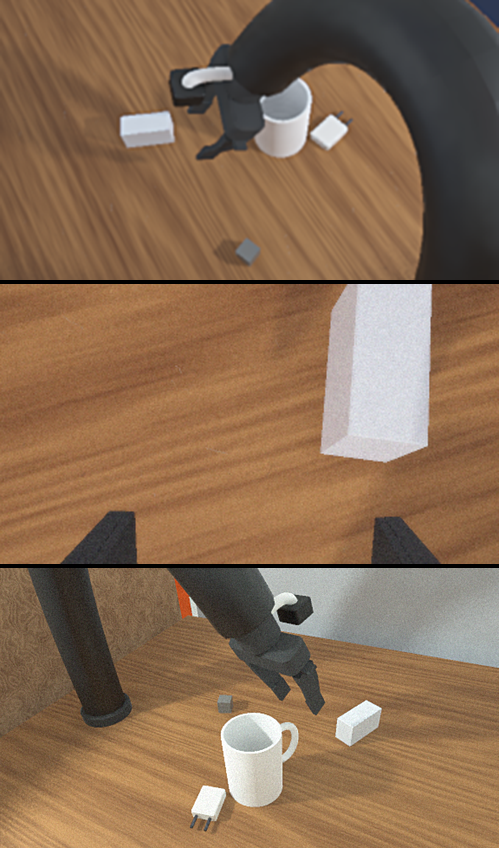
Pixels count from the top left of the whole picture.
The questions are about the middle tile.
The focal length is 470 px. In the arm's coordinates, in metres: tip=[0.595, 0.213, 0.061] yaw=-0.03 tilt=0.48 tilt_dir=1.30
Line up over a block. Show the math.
Block: pixel (378, 367)
Going straight down, the gripper lands at: (231, 549)
Gap right in the image ≈ 0.050 m
Gap up in the image ≈ 0.069 m
Image right, in the arm's axes = (cos(yaw), sin(yaw)) = (cos(-0.03), sin(-0.03)) = (1.000, -0.030)
Image up, in the arm's axes = (-sin(yaw), cos(yaw)) = (0.030, 1.000)
Move = gap right × image right + gap up × image up = 0.050 × (1.000, -0.030) + 0.069 × (0.030, 1.000) = (0.052, 0.068) m
New position = tip + move = (0.595, 0.213) + (0.052, 0.068) = (0.647, 0.281) m
Length of the move = √(0.052² + 0.068²) = 0.086 m
Already lined up (within 0.02 m)? 0.086 ≥ 0.02, so no
